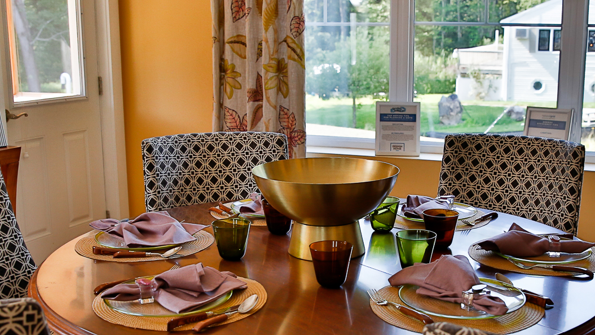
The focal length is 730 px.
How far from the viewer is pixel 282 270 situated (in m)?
1.71

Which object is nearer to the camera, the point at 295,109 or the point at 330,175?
the point at 330,175

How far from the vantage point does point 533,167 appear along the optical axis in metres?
2.57

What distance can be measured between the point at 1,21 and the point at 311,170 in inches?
87.0

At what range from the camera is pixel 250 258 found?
1812mm

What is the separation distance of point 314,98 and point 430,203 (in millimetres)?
1905

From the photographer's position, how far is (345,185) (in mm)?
1626

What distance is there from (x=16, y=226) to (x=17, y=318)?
1202 millimetres

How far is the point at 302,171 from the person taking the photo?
2.08 m

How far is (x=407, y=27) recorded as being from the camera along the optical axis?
3.72 m

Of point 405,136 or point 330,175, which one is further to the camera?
point 405,136

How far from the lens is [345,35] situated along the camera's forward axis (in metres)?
3.87

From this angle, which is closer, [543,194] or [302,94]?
[543,194]

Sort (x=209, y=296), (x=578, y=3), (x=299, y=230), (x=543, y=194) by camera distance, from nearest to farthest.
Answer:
(x=209, y=296), (x=299, y=230), (x=543, y=194), (x=578, y=3)

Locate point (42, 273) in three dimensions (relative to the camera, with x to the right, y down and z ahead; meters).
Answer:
(-0.59, 0.25, 1.73)

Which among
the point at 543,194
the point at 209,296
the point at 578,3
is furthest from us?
the point at 578,3

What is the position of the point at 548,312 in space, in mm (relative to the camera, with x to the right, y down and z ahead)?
(494, 284, 1399)

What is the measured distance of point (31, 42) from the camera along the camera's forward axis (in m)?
3.84

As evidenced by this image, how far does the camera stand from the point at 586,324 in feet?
4.42

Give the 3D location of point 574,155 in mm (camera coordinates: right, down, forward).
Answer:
(951, -41, 2462)

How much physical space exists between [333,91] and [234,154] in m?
1.29

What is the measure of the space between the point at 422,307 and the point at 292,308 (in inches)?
10.2

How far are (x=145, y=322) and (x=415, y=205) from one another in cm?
104
